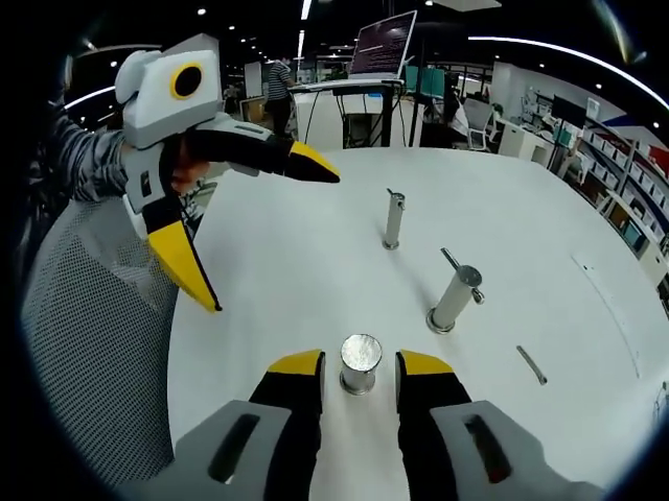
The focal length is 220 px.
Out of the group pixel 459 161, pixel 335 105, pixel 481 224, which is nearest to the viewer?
pixel 481 224

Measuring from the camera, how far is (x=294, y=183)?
0.354 meters

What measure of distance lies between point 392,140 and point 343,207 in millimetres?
1869

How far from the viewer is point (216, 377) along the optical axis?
0.135 m

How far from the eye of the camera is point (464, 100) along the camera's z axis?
68.71 inches

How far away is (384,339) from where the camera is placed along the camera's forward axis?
0.166 metres

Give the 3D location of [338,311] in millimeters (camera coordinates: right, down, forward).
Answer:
(-8, 48, 185)

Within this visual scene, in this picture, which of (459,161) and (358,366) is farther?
(459,161)

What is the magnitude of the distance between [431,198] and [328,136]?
1702mm

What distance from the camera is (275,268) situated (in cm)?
21.9

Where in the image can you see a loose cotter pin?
(532, 364)

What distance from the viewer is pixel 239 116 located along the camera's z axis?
12.438 ft

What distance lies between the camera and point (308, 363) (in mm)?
95

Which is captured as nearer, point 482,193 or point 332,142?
point 482,193

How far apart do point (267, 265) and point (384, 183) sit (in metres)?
0.237

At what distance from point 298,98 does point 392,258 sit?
1967mm

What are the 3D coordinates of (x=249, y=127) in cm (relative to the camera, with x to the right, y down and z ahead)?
(-8.4, -10.9, 15.2)

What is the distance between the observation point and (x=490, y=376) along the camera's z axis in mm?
135
